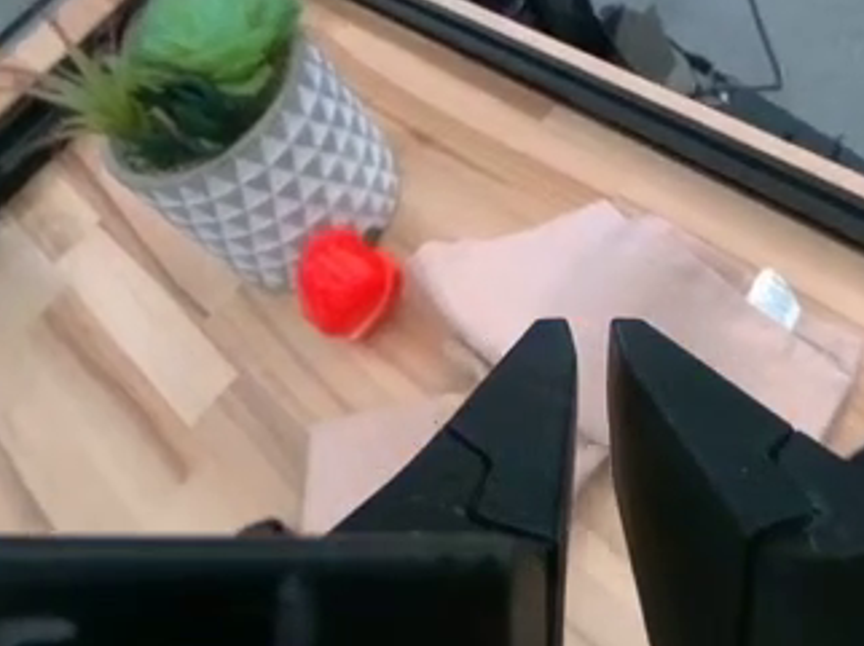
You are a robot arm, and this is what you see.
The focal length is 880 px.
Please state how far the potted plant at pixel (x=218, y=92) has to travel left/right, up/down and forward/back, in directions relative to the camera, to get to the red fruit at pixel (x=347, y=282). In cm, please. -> 6 cm right, then 10 cm down, then 3 cm forward
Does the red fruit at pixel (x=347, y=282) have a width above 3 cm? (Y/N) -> Y
